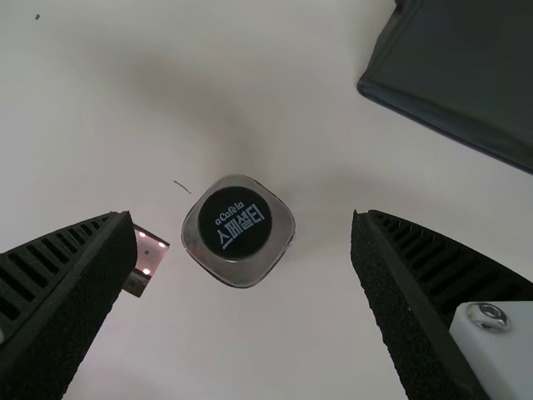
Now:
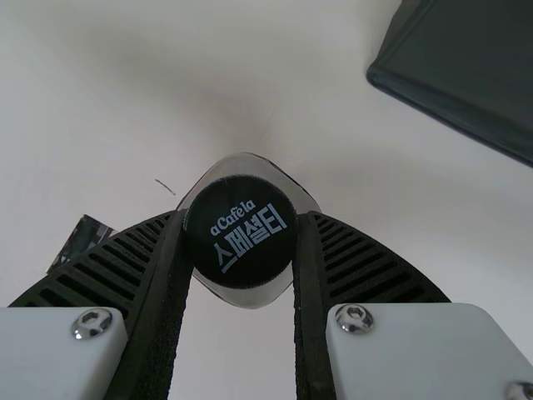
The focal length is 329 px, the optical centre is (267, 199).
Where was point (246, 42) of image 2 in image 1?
[251, 61]
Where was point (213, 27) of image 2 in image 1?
[222, 49]
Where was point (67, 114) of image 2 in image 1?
[96, 126]
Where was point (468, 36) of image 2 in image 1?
[438, 50]
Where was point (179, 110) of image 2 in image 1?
[193, 120]
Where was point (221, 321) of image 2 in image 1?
[232, 306]
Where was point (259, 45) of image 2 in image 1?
[262, 63]
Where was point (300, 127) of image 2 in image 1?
[300, 133]
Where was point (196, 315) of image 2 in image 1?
[210, 301]
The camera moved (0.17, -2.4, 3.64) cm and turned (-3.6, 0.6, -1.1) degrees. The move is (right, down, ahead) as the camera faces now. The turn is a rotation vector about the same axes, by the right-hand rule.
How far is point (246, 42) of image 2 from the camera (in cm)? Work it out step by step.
Same point in image 1: (251, 61)
Lens distortion: small
Without the rotation = (251, 61) rotated by (3.6, -0.6, 1.1) degrees = (250, 36)
Shift in y = 36 - 42 = -6 px, too small to triangulate
Estimated depth ≈ 31.6 cm
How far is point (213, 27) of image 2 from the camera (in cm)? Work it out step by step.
Same point in image 1: (222, 49)
Lens distortion: small
Without the rotation = (222, 49) rotated by (3.6, -0.6, 1.1) degrees = (220, 22)
Shift in x = 220 - 213 = 7 px, too small to triangulate
Estimated depth ≈ 31.5 cm
